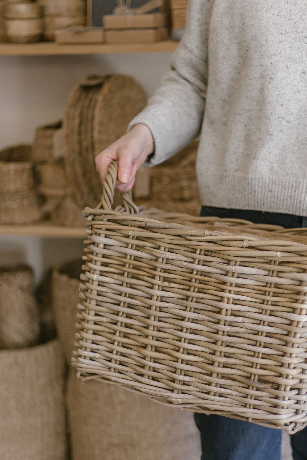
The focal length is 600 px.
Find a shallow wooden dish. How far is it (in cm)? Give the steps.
Location: (24, 30)
Endpoints: (5, 29), (42, 30)
Span in the image = sqrt((42 - 5)^2 + (30 - 29)^2) = 37 px
Physical span ≈ 10.3 cm
Depth = focal length * physical span / span in the image = 600 * 10.3 / 37 = 167.0 cm
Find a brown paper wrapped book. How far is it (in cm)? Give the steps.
Location: (136, 35)
Endpoints: (104, 36), (167, 34)
Span in the image = sqrt((167 - 104)^2 + (36 - 34)^2) = 63 px
Physical span ≈ 16.8 cm
Depth = focal length * physical span / span in the image = 600 * 16.8 / 63 = 160.0 cm
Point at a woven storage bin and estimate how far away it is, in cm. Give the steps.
Location: (96, 128)
Endpoints: (76, 201), (115, 74)
Span in the image = sqrt((115 - 76)^2 + (201 - 74)^2) = 133 px
Physical span ≈ 36.4 cm
Depth = focal length * physical span / span in the image = 600 * 36.4 / 133 = 164.2 cm
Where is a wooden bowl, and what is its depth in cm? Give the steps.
Location: (60, 24)
Endpoints: (43, 29), (85, 17)
Span in the image = sqrt((85 - 43)^2 + (29 - 17)^2) = 44 px
Physical span ≈ 12.2 cm
Depth = focal length * physical span / span in the image = 600 * 12.2 / 44 = 166.4 cm
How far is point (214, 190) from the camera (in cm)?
123.2
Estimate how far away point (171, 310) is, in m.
1.024
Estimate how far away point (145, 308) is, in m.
1.036
